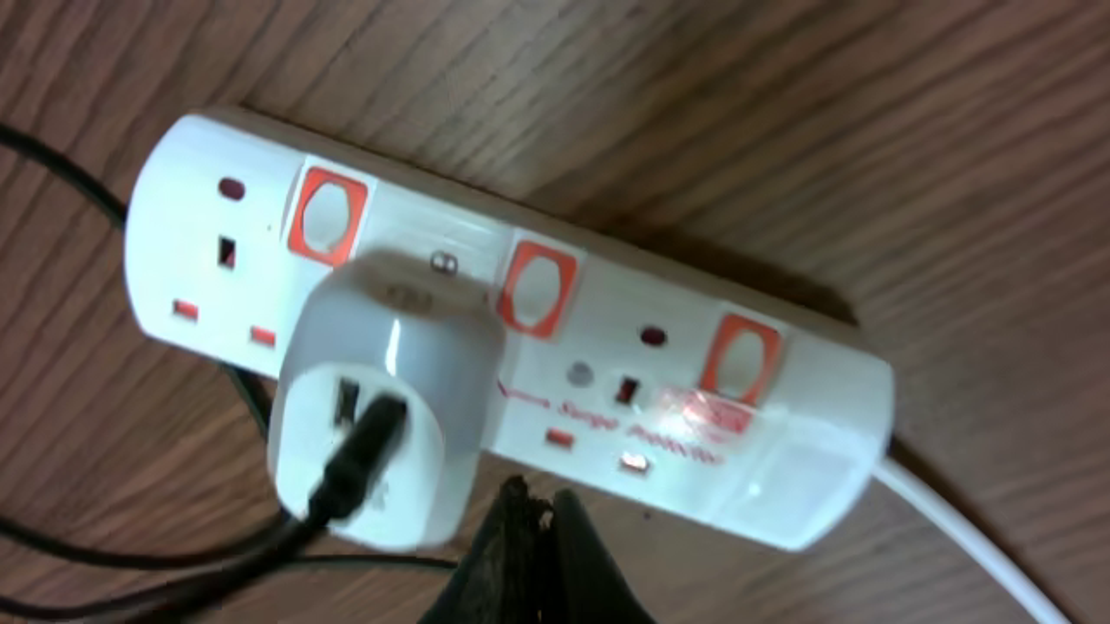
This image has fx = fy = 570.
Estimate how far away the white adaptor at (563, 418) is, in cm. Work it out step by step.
Real size ≈ 20.1 cm
Edges: (125, 261), (838, 517)
Apparent size = √((838 − 125)² + (517 − 261)²) = 758 px
Distance from the camera = focal length × real size ÷ apparent size = 570 × 20.1 ÷ 758 = 15.1 cm
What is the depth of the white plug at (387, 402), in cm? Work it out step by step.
Real size ≈ 4.5 cm
Edges: (281, 368), (486, 434)
Apparent size = √((486 − 281)² + (434 − 368)²) = 215 px
Distance from the camera = focal length × real size ÷ apparent size = 570 × 4.5 ÷ 215 = 11.9 cm
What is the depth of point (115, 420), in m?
0.206
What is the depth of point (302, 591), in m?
0.239
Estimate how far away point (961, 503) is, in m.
0.181
